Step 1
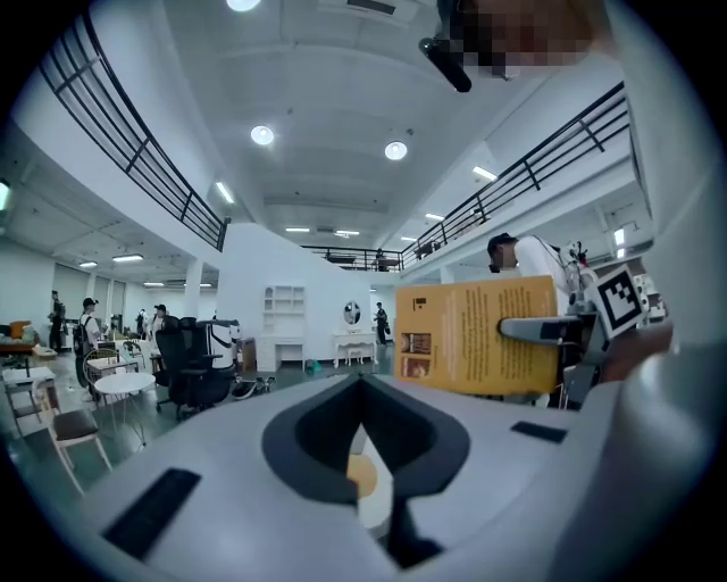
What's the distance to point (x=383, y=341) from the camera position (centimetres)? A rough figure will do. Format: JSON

{"estimate_cm": 607}

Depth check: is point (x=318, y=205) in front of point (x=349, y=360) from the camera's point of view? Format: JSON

{"estimate": false}

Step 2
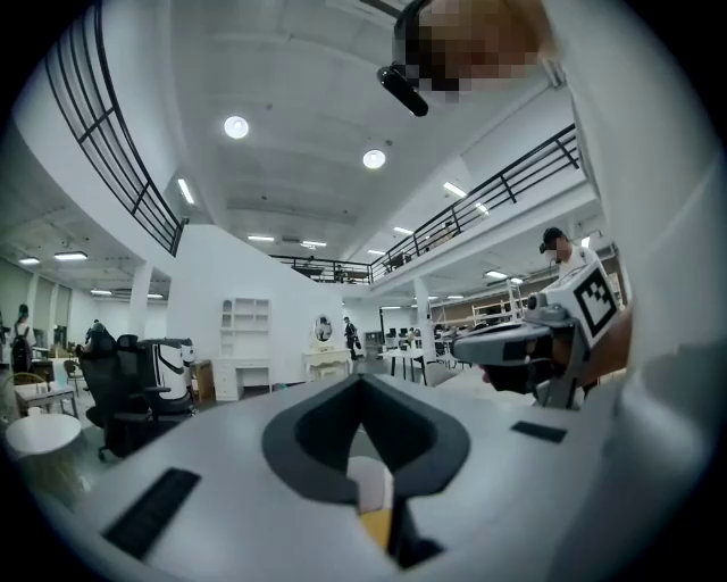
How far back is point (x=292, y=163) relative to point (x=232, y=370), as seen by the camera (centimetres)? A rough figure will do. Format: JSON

{"estimate_cm": 184}

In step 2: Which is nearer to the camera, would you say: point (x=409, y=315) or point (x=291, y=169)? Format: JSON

{"estimate": "point (x=291, y=169)"}

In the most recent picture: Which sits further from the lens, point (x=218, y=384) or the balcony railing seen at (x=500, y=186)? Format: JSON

{"estimate": "balcony railing seen at (x=500, y=186)"}

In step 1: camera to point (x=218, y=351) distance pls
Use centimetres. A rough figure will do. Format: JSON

{"estimate_cm": 231}

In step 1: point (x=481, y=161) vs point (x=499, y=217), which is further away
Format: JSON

{"estimate": "point (x=481, y=161)"}

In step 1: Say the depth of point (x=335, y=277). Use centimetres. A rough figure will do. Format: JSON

{"estimate_cm": 419}

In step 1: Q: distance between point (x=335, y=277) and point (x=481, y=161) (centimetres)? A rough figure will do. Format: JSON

{"estimate_cm": 566}

